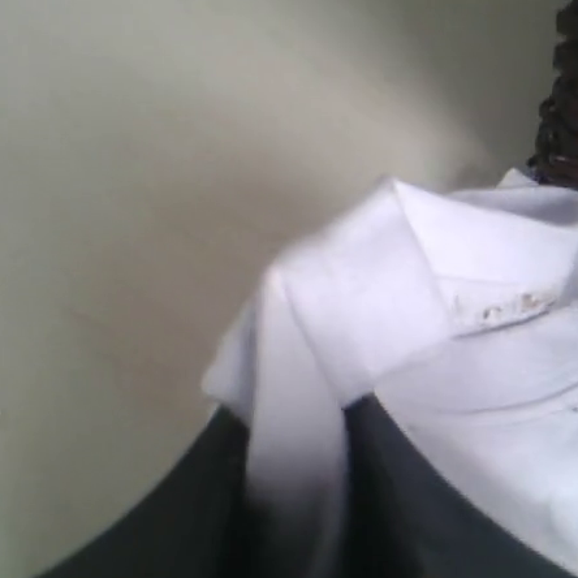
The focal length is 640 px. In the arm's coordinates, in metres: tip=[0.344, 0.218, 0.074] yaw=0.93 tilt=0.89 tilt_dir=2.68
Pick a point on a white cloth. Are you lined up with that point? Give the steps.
White cloth: pixel (540, 369)
Spot straight below the gripper: (359, 513)
Gap right in the image ≈ 0.060 m
Gap up in the image ≈ 0.041 m
Image right, in the arm's axes = (cos(yaw), sin(yaw)) = (cos(0.93), sin(0.93)) = (0.598, 0.802)
Image up, in the arm's axes = (-sin(yaw), cos(yaw)) = (-0.802, 0.598)
Move = gap right * image right + gap up * image up = 0.060 * (0.598, 0.802) + 0.041 * (-0.802, 0.598) = (0.003, 0.073) m
Target = tip + move = (0.344, 0.218) + (0.003, 0.073) = (0.347, 0.291) m
Distance to move = sqrt(0.003^2 + 0.073^2) = 0.073 m
Lined up (within 0.02 m)? 0.073 >= 0.02, so no
